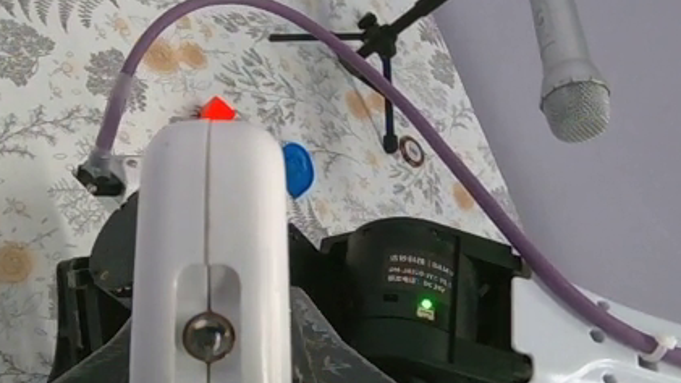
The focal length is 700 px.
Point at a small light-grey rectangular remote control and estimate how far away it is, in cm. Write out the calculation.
Position in the image: (206, 223)
Edges: (130, 345), (288, 345)
Apparent size = 288 - 130 = 158 px
Physical size ≈ 1.8 cm
Depth = focal length · physical size / apparent size = 700 · 1.8 / 158 = 8.0 cm
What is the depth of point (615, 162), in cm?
85.1
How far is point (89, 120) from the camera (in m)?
0.561
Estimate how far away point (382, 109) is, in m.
0.822
